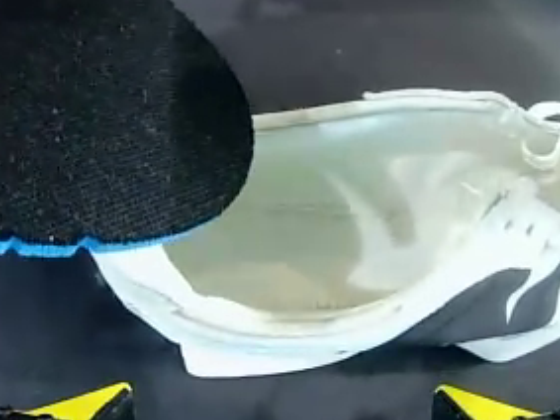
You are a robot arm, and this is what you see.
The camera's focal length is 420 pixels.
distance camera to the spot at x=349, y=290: 7.8 inches
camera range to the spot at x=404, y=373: 7.5 inches
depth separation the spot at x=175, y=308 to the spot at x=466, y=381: 3.1 inches
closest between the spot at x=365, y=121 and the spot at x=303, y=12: The spot at x=365, y=121
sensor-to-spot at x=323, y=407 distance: 7.3 inches
